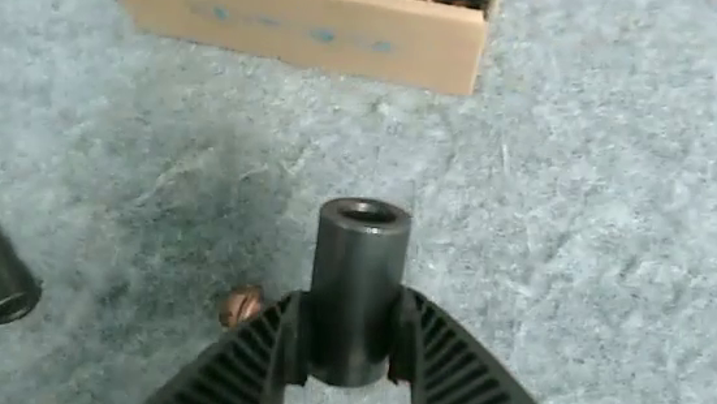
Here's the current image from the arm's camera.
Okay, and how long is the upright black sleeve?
4 cm.

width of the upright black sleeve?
2 cm.

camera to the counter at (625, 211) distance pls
23 cm.

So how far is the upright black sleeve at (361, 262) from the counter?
14 cm.

